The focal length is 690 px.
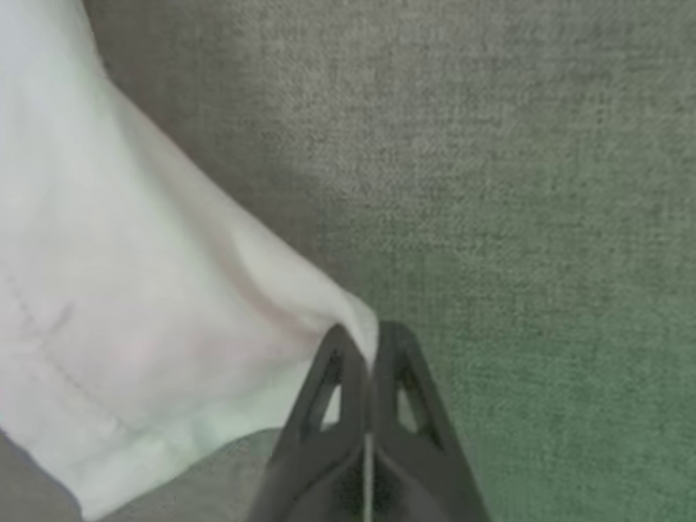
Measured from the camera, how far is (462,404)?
0.379ft

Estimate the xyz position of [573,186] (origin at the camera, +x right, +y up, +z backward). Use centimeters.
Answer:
(3.4, 1.1, -10.2)

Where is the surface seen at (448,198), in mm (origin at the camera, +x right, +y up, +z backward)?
(16, 10, -109)

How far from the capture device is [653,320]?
0.335 ft

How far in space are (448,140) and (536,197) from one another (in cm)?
1.6

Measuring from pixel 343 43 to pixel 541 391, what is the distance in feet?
0.21

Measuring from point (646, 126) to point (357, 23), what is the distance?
0.05 m

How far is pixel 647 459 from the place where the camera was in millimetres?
106

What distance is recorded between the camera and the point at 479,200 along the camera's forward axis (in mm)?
108

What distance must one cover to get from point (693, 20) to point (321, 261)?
0.223 feet

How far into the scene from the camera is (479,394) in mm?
114

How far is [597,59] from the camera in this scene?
0.10m

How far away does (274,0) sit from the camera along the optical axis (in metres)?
0.11

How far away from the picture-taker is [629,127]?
0.323ft

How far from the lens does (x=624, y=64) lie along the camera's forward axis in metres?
0.10

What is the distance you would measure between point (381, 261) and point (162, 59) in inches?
2.13

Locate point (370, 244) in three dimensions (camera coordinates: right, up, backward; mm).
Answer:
(4, 3, -116)
